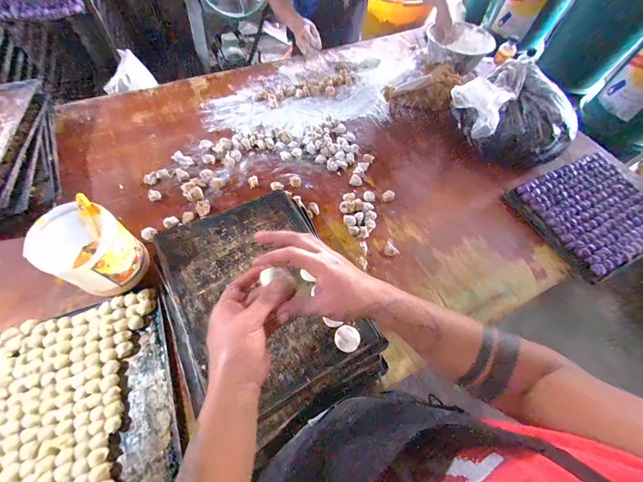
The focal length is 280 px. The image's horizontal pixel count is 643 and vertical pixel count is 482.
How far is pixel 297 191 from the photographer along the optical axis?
0.80m

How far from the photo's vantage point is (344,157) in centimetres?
87.5

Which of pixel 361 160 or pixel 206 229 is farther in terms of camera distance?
pixel 361 160

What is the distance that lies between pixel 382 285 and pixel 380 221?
1.377ft

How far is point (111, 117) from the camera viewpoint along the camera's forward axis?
94.5 cm

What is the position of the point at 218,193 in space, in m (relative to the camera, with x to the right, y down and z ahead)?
(-0.295, -0.137, 0.792)

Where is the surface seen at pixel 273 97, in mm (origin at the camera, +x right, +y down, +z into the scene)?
(-177, -527, 1014)

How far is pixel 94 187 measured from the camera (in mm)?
777

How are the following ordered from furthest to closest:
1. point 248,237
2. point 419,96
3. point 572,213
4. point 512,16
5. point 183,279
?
point 512,16 > point 419,96 > point 572,213 > point 248,237 > point 183,279

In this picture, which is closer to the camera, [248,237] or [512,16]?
[248,237]

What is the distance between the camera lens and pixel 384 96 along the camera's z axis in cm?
103.9

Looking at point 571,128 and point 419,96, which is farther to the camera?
point 419,96

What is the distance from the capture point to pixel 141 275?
2.022 ft

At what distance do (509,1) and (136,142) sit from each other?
2.40 m

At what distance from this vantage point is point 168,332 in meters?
0.59

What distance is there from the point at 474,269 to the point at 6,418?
3.209ft

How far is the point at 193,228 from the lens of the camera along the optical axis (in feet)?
2.28

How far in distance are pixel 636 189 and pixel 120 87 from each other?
2.12m

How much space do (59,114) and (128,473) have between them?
108.2cm

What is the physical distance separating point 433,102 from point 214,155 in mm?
795

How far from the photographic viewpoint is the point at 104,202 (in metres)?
0.75

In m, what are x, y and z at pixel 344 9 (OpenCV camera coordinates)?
(0.096, -0.954, 1.143)

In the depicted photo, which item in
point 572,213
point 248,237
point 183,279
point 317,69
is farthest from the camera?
point 317,69
